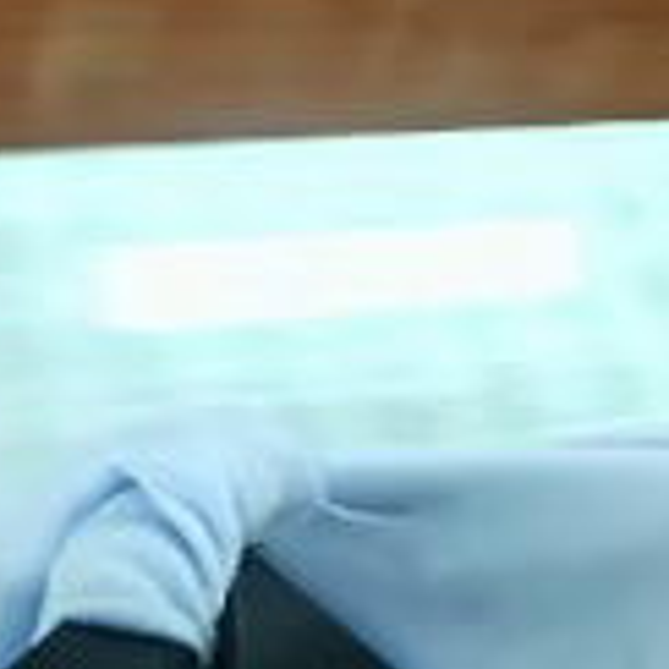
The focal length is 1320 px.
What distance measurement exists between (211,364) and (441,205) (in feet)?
0.743

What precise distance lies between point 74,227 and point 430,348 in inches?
9.19

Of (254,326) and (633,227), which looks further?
(633,227)

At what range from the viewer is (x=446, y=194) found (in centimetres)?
91.8

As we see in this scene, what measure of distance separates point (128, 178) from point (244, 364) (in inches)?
6.11

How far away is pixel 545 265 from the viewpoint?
90.6 centimetres

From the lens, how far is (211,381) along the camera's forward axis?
76.3 cm

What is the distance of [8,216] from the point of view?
0.793 meters

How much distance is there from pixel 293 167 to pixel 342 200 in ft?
0.133

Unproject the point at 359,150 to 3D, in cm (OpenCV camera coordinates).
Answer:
(1.7, -12.7, 91.9)

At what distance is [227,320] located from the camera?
794 mm

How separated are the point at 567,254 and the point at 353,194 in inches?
6.03

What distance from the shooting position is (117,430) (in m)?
0.723

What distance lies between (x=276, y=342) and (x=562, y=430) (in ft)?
0.608

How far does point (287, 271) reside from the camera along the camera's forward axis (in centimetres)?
83.3

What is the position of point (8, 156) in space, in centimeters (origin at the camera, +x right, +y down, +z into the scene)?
(-20.6, -11.3, 82.6)

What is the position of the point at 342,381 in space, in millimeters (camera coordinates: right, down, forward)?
(5, 28, 794)

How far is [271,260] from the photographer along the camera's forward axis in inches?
32.86

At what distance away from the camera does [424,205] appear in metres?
0.905

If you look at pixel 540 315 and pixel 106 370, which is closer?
pixel 106 370
